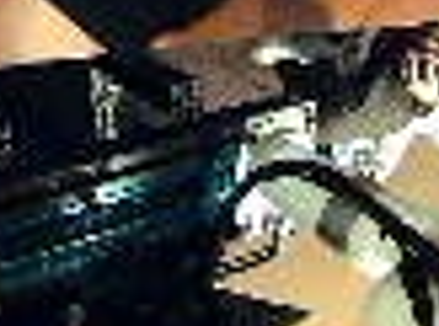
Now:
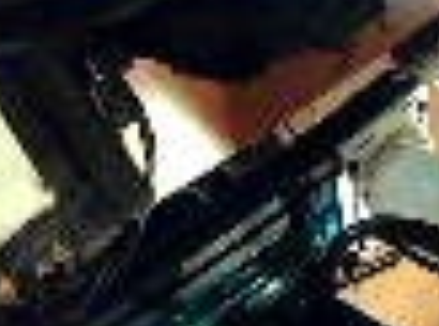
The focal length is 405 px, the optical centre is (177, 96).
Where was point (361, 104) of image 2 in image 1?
[266, 102]
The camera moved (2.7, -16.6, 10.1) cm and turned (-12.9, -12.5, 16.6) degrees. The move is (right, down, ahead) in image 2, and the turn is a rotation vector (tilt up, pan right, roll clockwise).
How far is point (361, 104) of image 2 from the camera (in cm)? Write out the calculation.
In image 1: (266, 102)
Lens distortion: too large to triangulate
Estimated depth ≈ 38.6 cm
